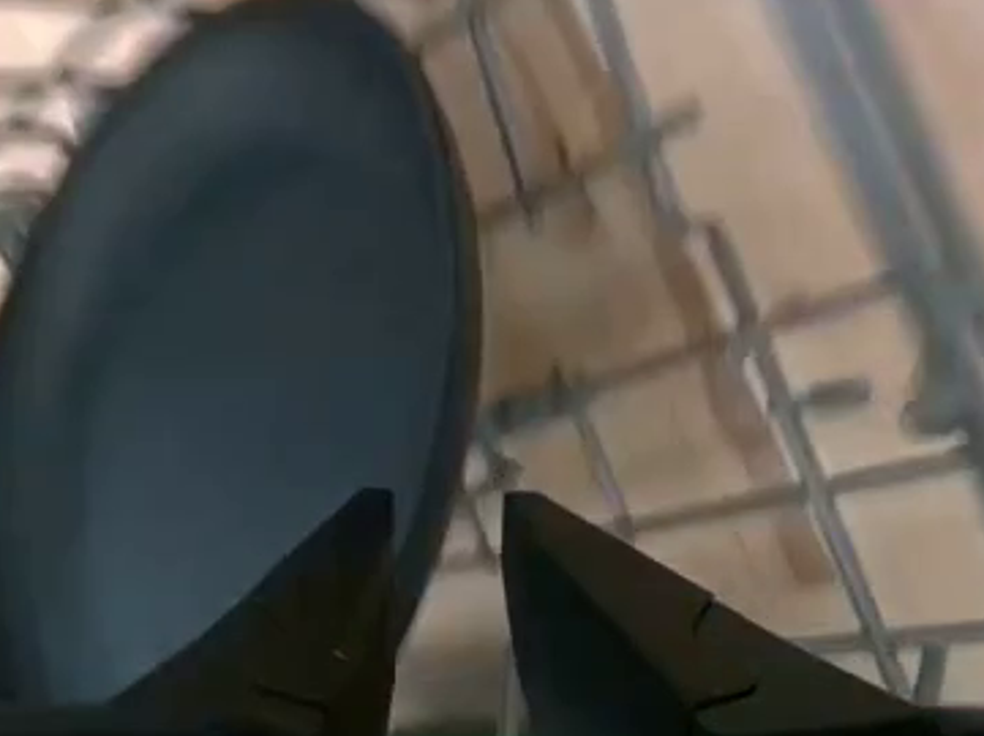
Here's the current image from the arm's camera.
<question>How far left/right must the TCP travel to sit in line with the black plate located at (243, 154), in mm? Format: JSON Positive means right.</question>
<answer>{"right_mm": -40}</answer>
<question>How far is the black plate from me, looking through this camera, in mm? Format: JSON</question>
<answer>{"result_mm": 189}</answer>
